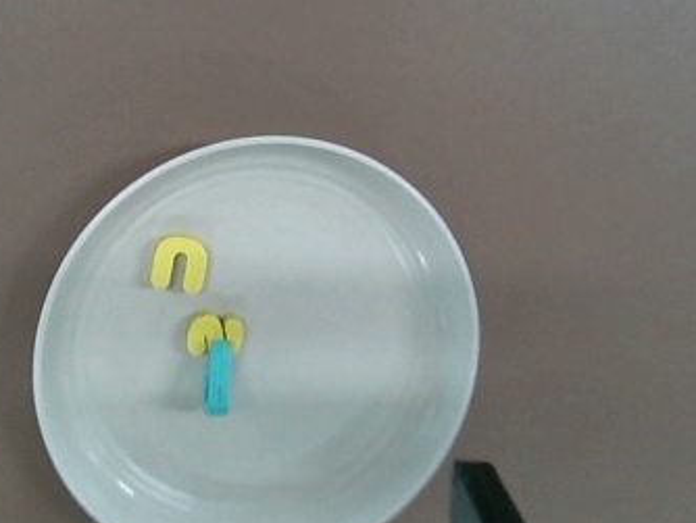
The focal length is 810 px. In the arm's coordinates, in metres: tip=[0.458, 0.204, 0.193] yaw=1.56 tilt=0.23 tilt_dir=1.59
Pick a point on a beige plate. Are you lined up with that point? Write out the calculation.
Beige plate: at (336, 242)
Spot straight below the gripper: (141, 275)
Error right in the picture ≈ 0.088 m
Error up in the picture ≈ 0.011 m
Picture right, in the arm's axes = (cos(yaw), sin(yaw)) = (cos(1.56), sin(1.56)) = (0.011, 1.000)
Picture up, in the arm's axes = (-sin(yaw), cos(yaw)) = (-1.000, 0.011)
Move = error right * picture right + error up * picture up = 0.088 * (0.011, 1.000) + 0.011 * (-1.000, 0.011) = (-0.010, 0.088) m
Goal = tip + move = (0.458, 0.204) + (-0.010, 0.088) = (0.448, 0.292) m
Length of the move = sqrt((-0.010)^2 + 0.088^2) = 0.089 m
Lined up (within 0.02 m)? 0.089 >= 0.02, so no
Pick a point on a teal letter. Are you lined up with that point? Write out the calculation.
Teal letter: at (219, 386)
Spot straight below the gripper: (141, 275)
Error right in the picture ≈ 0.031 m
Error up in the picture ≈ -0.048 m
Picture right, in the arm's axes = (cos(yaw), sin(yaw)) = (cos(1.56), sin(1.56)) = (0.011, 1.000)
Picture up, in the arm's axes = (-sin(yaw), cos(yaw)) = (-1.000, 0.011)
Move = error right * picture right + error up * picture up = 0.031 * (0.011, 1.000) + (-0.048) * (-1.000, 0.011) = (0.048, 0.030) m
Goal = tip + move = (0.458, 0.204) + (0.048, 0.030) = (0.506, 0.234) m
Length of the move = sqrt(0.048^2 + 0.030^2) = 0.057 m
Lined up (within 0.02 m)? 0.057 >= 0.02, so no
